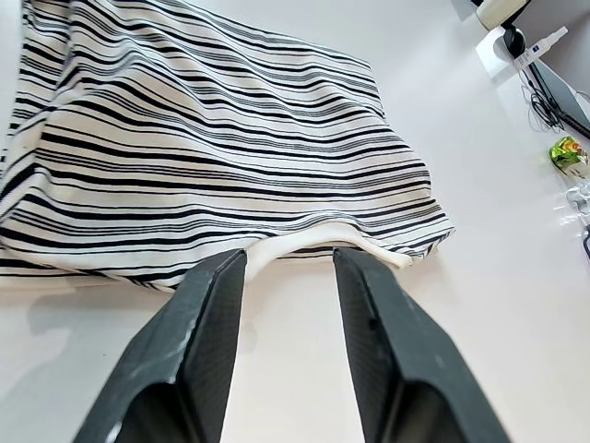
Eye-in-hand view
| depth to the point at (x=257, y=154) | 20.8 cm |
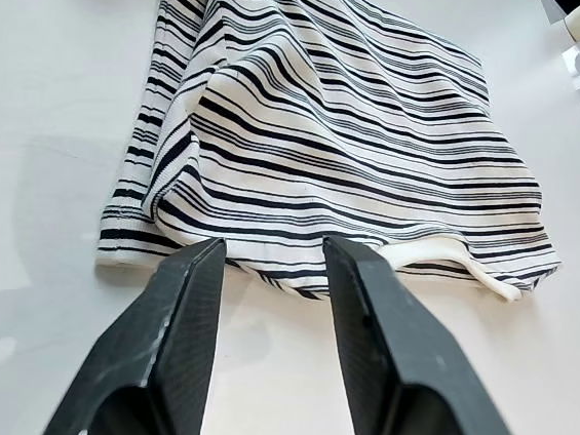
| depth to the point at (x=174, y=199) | 12.2 cm |
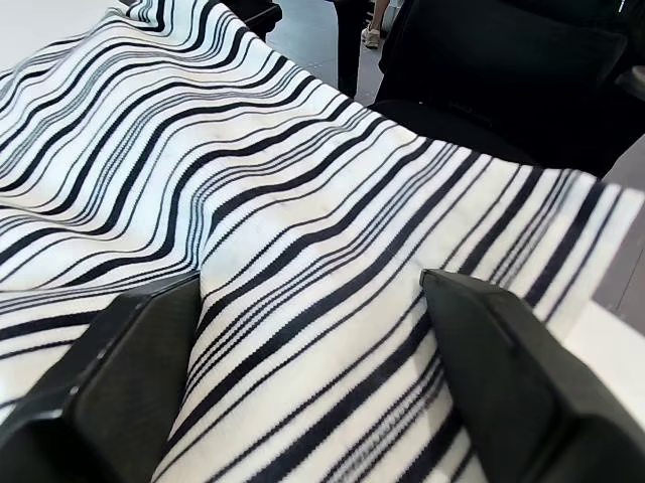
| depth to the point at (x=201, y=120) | 13.0 cm |
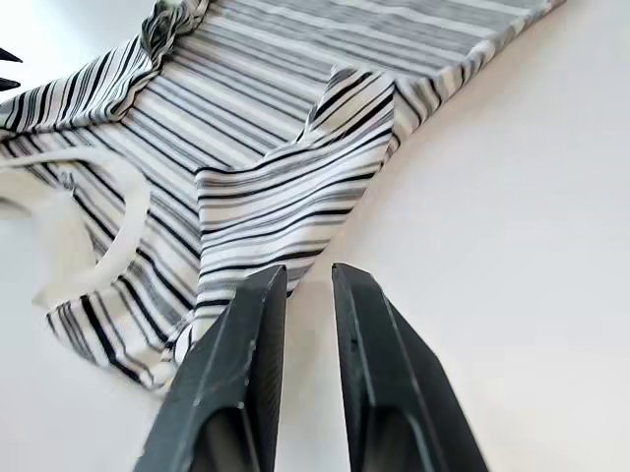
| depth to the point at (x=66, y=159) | 22.5 cm |
